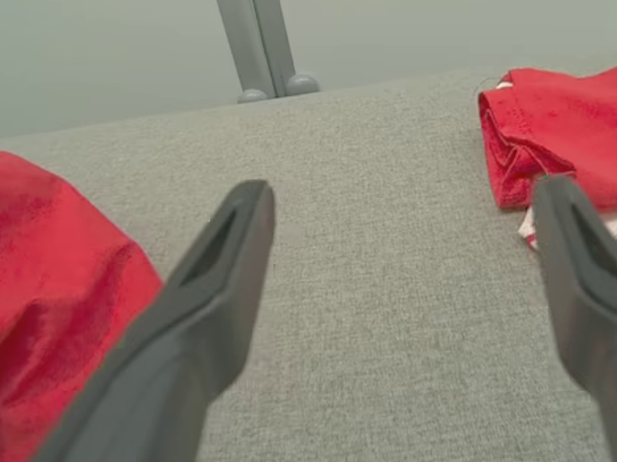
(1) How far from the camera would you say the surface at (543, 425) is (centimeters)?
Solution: It's 22.4 centimeters away.
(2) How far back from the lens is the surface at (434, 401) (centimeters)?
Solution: I'd estimate 23.8 centimeters.
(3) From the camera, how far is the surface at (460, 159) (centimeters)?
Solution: It's 35.0 centimeters away.
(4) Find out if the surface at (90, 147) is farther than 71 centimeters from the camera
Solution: no
